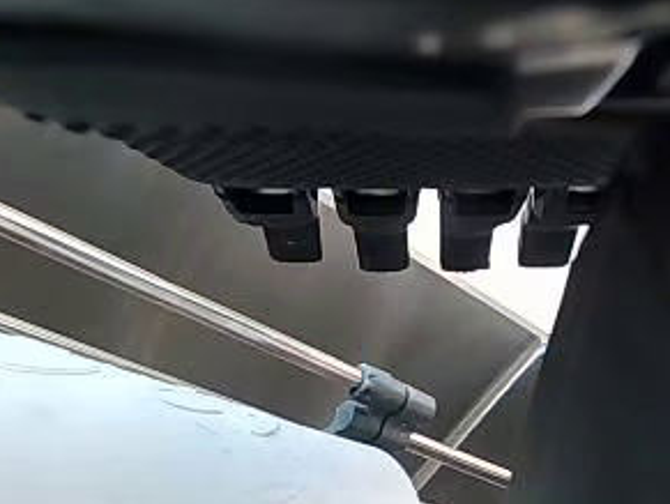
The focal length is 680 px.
### Is the point at (37, 376) out past 20 cm from the camera?
1) Yes
2) No
2

### In this picture, how far from the camera is the point at (118, 445)?
1) 4.4 cm
2) 7.3 cm
3) 20.4 cm
4) 12.2 cm
4

### Need the farther of the point at (180, 489) and the point at (293, 107) from the camera.
1) the point at (180, 489)
2) the point at (293, 107)
1

### Estimate the true distance between the point at (484, 10) and the point at (293, 107).
1.7 cm

### What's the distance from my viewpoint to the point at (335, 169)?
1) 4.9 cm
2) 7.6 cm
2

### hey which is further back, the point at (10, 130) or the point at (484, 10)
1) the point at (10, 130)
2) the point at (484, 10)
1

### Could you tell me how far apart the point at (118, 445) and the point at (335, 169) really are?
1) 7.3 cm
2) 1.2 cm
3) 2.2 cm
4) 4.0 cm
1

